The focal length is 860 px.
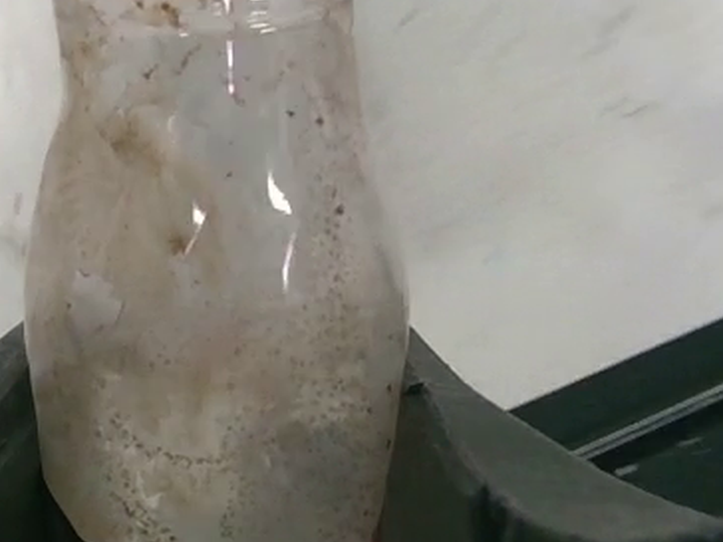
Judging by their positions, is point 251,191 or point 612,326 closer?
point 251,191

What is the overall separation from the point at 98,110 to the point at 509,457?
0.05m

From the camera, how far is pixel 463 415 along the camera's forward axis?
0.327 feet

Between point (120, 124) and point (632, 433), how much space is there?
251mm

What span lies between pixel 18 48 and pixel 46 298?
0.481ft

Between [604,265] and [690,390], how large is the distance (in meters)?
0.06

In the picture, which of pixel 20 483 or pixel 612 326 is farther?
pixel 612 326

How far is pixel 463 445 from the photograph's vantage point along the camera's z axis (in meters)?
0.09

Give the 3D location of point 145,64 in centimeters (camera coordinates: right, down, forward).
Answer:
(-2.2, -2.1, 8.3)

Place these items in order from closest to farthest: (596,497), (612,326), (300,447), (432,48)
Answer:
(596,497) < (300,447) < (432,48) < (612,326)

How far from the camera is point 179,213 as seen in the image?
8.8 centimetres

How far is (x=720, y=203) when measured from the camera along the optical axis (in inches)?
11.40

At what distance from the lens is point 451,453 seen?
0.09m

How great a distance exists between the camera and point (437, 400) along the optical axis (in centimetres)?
10.5

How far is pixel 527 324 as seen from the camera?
281 millimetres

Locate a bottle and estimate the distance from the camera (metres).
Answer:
(213, 304), 0.090 metres

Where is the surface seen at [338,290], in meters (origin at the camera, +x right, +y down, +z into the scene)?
(-0.003, 0.002, 0.095)

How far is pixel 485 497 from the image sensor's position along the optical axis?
7.8cm
